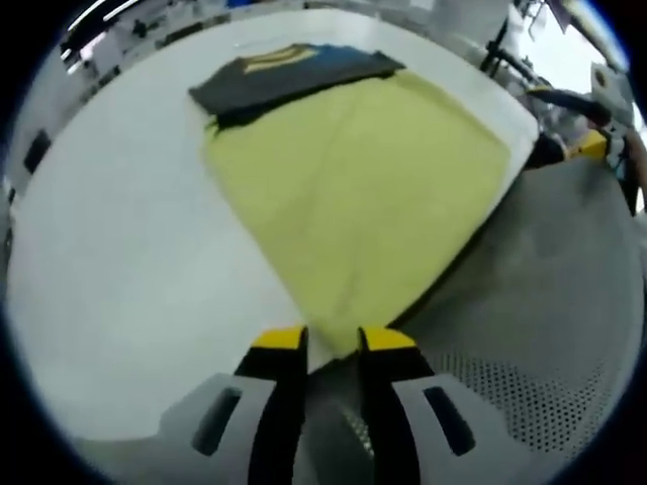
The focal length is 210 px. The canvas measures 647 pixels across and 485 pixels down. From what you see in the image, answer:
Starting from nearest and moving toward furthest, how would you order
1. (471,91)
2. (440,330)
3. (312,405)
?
(312,405)
(440,330)
(471,91)

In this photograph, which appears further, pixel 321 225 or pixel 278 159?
pixel 278 159

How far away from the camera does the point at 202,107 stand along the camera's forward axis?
0.195 m

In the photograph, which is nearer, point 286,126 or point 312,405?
point 312,405

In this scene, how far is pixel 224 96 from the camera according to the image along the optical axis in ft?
0.667

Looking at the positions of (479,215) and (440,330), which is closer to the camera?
(440,330)

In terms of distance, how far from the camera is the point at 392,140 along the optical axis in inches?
7.74

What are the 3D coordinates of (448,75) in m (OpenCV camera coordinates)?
(0.270, -0.372, 0.332)

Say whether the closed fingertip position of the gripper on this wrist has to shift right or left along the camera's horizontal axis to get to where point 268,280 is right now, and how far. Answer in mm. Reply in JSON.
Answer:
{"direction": "left", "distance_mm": 39}

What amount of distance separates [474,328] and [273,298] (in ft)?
0.536

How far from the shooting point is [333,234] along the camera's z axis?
151 millimetres

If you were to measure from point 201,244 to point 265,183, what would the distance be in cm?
6.9

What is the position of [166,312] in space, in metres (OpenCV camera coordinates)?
(-0.123, 0.057, 0.119)

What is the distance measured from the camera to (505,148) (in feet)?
0.774

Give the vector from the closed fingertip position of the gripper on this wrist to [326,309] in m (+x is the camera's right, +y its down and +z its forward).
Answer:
(0.000, -0.004, 0.008)

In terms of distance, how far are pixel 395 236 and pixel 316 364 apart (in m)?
0.105

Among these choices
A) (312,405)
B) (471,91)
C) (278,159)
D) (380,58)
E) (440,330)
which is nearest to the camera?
(312,405)

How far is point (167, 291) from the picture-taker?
12.5 centimetres

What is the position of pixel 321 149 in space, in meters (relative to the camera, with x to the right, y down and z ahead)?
(-0.008, -0.079, 0.181)

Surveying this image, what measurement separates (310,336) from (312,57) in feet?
1.319

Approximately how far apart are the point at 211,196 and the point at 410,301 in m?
0.175

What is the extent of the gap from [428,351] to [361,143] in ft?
0.616

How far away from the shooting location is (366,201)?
0.538ft

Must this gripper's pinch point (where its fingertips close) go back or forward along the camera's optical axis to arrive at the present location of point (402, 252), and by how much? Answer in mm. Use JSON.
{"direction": "forward", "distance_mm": 27}

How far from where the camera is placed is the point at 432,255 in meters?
0.154

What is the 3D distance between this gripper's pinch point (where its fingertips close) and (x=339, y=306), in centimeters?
1.3

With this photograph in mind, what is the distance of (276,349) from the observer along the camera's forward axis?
80mm
